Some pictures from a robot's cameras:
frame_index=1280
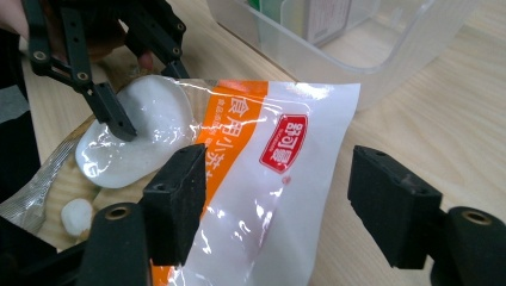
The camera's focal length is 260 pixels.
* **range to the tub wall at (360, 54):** 244 millimetres
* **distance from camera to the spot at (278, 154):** 174 millimetres
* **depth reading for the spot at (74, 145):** 182 millimetres
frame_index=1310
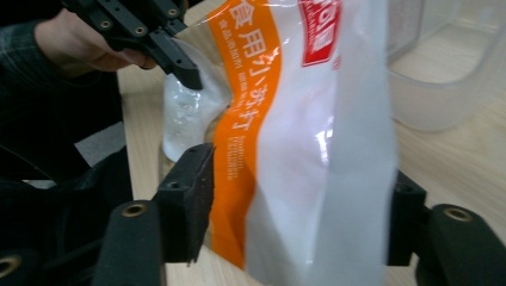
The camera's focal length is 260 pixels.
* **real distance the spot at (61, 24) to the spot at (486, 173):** 332 millimetres
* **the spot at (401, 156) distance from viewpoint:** 176 millimetres
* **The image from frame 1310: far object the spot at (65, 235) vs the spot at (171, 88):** the spot at (65, 235)
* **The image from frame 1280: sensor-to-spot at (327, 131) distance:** 177 millimetres
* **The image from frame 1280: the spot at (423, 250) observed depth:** 71 millimetres
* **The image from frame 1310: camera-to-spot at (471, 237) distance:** 53 millimetres
